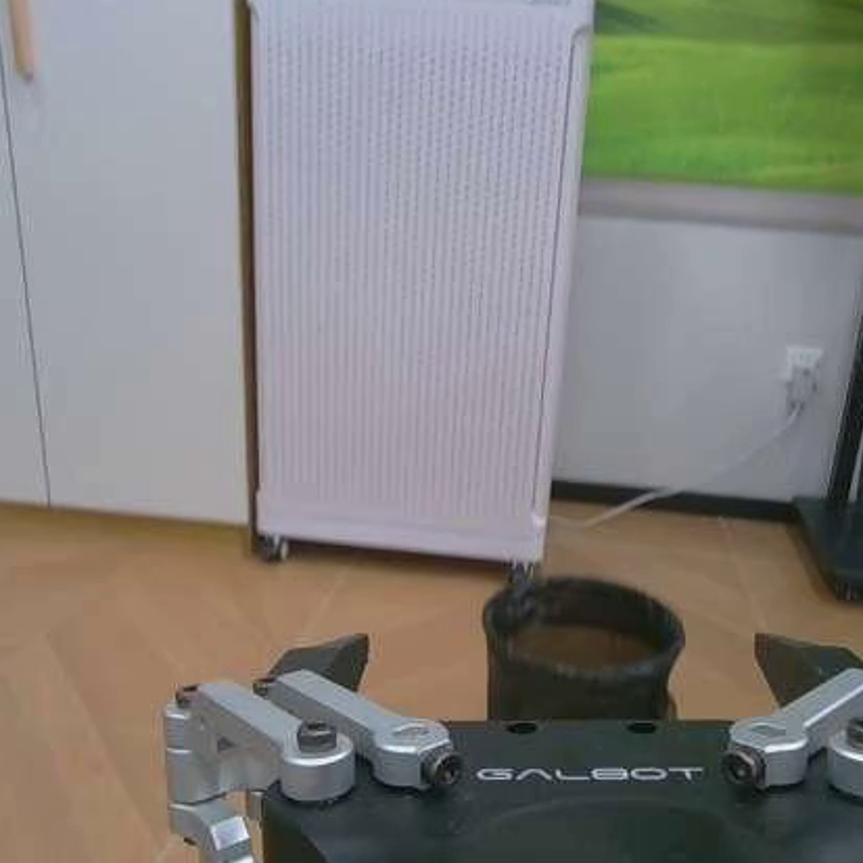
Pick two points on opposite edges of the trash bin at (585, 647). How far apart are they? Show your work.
True size ~ 21.7 cm
Opposite edges: (487, 647), (684, 647)
Size in pixels = 684 - 487 = 197 px
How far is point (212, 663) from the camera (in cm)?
127.7
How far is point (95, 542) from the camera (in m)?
1.633
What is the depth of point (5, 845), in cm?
90.8
